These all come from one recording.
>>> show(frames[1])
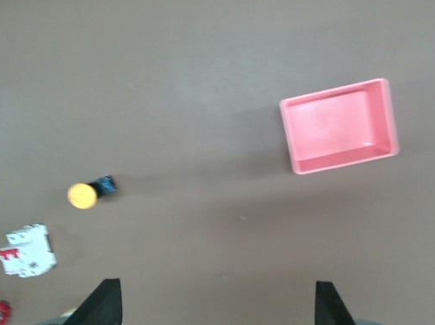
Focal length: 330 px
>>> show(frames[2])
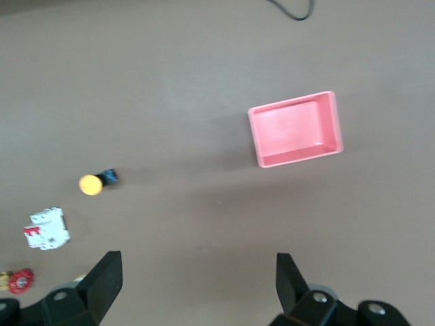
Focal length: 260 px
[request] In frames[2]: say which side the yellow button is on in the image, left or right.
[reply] left
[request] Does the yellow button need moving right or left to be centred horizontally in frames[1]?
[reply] right
